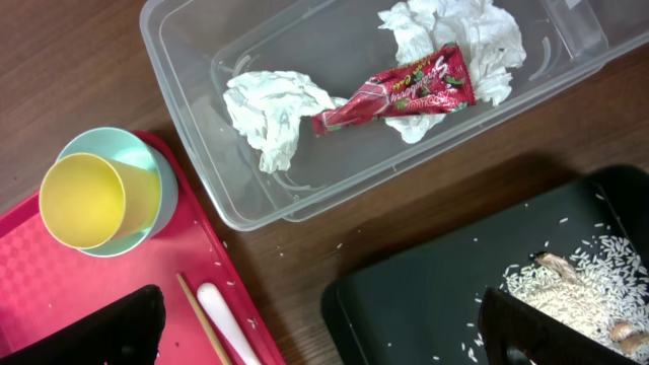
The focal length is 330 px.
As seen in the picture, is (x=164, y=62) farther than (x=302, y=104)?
No

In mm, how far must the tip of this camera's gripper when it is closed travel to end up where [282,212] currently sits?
131

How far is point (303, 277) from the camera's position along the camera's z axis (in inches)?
12.36

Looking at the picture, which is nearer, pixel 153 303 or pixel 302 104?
pixel 153 303

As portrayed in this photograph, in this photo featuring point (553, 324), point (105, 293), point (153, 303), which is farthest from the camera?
point (105, 293)

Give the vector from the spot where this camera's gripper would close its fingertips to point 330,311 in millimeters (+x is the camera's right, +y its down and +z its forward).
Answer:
(8, 85, 207)

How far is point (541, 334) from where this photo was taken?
2.71 inches

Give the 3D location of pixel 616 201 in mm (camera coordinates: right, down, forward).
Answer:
(245, 17, 271)

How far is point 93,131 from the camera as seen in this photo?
0.305 meters

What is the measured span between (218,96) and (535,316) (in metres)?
0.302

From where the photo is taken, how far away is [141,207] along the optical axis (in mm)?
261

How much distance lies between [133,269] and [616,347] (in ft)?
1.467

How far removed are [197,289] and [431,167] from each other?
25.7cm

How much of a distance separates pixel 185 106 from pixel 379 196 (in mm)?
181

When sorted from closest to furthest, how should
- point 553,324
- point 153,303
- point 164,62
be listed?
1. point 553,324
2. point 153,303
3. point 164,62

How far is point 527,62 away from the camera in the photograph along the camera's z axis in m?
0.289

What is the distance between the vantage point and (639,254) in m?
0.269

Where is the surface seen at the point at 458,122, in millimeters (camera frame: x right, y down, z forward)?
(122, -53, 293)

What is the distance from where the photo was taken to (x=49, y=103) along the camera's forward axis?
1.201 feet

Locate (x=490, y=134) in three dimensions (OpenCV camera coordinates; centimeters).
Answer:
(15.1, -4.2, 29.3)

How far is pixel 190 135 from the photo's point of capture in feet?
0.757

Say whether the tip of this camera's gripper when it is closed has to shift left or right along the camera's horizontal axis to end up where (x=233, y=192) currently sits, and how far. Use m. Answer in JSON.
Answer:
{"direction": "left", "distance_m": 0.065}

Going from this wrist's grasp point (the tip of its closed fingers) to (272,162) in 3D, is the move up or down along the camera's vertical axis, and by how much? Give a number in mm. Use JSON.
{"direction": "up", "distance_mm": 52}

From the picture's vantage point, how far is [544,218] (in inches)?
11.11

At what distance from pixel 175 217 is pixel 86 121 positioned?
0.498 ft

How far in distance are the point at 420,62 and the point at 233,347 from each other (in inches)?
12.34
